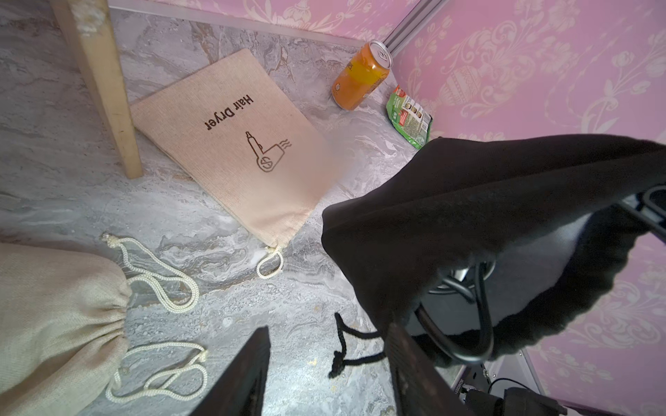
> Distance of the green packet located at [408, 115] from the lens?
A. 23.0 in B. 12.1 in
A
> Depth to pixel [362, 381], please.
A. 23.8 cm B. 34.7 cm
B
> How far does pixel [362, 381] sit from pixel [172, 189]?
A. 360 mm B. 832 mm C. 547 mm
A
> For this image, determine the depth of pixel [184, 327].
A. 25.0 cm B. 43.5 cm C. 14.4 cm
A
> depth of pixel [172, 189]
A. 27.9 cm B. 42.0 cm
A
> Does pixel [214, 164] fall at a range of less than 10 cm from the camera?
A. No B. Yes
A
